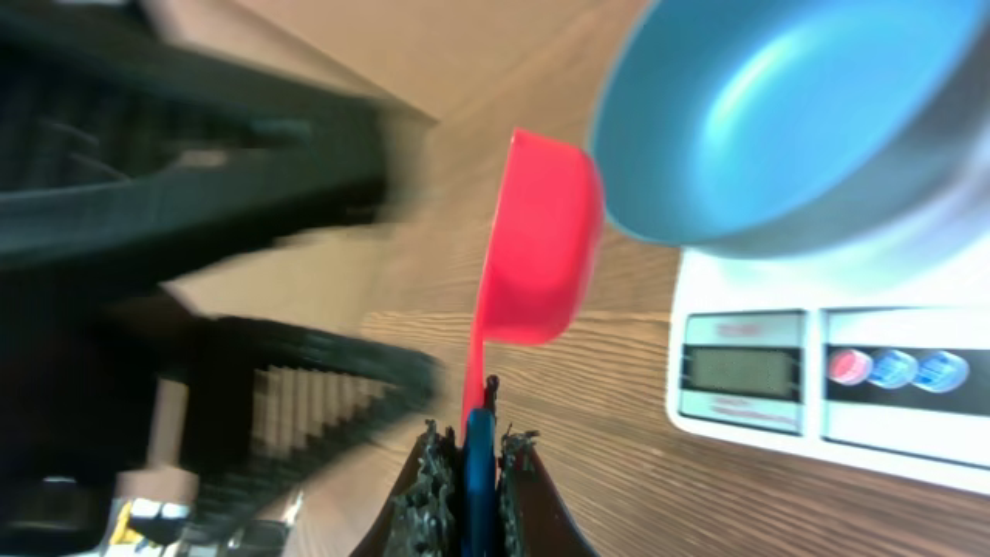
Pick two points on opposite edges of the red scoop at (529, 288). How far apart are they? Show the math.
True size ≈ 2.5 cm
Endpoints: (481, 278), (581, 299)
Apparent size = √((581 - 481)² + (299 - 278)²) = 102 px
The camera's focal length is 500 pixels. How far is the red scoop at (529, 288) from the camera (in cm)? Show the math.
Distance from the camera = focal length × true size / apparent size = 500 × 2.5 / 102 = 12.3 cm
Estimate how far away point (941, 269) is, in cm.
18.6
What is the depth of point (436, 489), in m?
0.07
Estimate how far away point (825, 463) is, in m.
0.22
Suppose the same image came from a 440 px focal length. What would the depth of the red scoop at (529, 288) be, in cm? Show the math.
Distance from the camera = focal length × true size / apparent size = 440 × 2.5 / 102 = 10.8 cm
